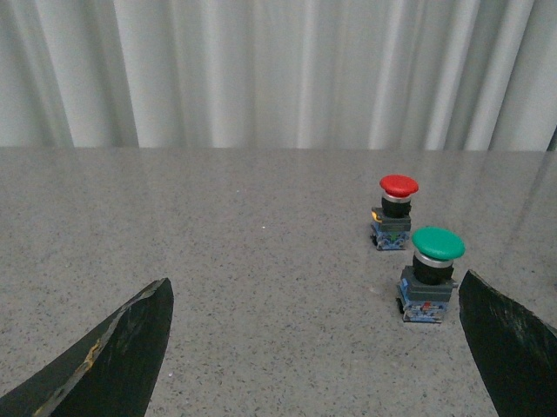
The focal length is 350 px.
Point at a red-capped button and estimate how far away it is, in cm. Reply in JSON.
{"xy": [397, 186], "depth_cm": 34.4}
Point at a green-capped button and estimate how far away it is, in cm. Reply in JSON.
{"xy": [439, 243], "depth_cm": 26.1}
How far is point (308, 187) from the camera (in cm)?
51.4
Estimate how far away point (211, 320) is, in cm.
28.7
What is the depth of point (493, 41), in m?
0.596
